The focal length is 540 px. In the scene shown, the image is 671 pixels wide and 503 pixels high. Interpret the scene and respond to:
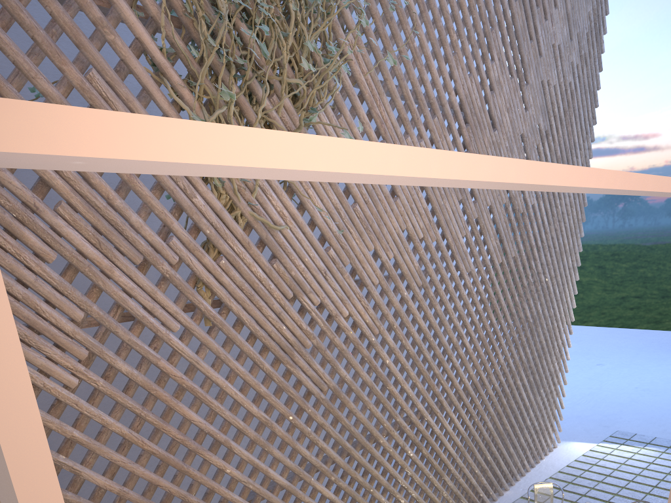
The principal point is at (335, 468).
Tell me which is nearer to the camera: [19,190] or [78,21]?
[19,190]

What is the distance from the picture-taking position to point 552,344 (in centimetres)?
442

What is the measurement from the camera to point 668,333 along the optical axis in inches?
394

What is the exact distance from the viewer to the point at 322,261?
211 centimetres

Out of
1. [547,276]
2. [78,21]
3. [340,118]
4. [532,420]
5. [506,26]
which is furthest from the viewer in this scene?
[532,420]

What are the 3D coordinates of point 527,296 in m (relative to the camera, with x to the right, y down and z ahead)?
(1.35, -1.20, 3.77)

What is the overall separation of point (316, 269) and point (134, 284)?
2.56 ft

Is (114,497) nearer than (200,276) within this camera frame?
No

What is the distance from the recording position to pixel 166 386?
324 cm

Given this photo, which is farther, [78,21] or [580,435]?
[580,435]

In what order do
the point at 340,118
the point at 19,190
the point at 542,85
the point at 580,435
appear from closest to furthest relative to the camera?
1. the point at 19,190
2. the point at 340,118
3. the point at 542,85
4. the point at 580,435

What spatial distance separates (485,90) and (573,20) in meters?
1.31

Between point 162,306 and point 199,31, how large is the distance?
73 centimetres

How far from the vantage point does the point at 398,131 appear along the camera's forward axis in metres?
2.29

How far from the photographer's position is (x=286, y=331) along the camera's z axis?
2008mm

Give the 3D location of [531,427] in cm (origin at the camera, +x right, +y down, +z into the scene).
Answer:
(159, -33, 436)

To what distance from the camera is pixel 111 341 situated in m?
2.95

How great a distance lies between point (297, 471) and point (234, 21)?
1481mm

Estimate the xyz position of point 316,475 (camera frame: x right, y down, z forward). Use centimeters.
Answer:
(-16, 6, 433)

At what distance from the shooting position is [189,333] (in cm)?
176

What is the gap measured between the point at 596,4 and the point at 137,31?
3.83 meters

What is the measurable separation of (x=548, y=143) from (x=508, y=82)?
76 centimetres

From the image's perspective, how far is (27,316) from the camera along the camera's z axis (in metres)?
1.32
